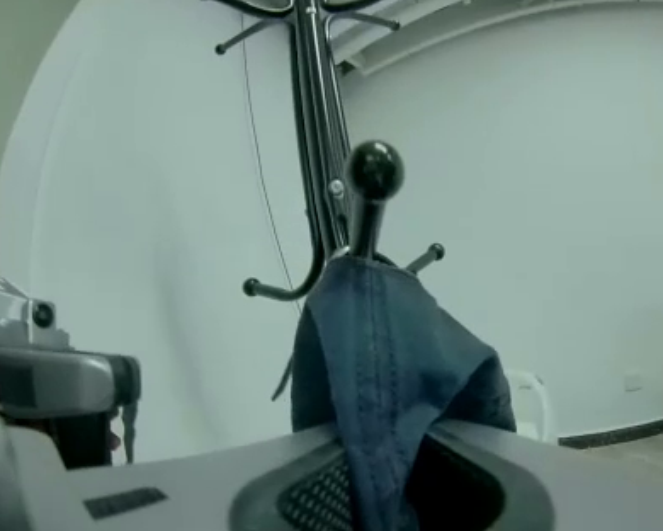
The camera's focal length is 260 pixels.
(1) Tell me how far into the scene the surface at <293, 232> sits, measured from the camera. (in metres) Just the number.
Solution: 1.021
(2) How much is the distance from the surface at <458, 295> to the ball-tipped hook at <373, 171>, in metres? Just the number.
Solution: 1.315
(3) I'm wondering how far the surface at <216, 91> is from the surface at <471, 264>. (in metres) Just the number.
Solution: 1.358
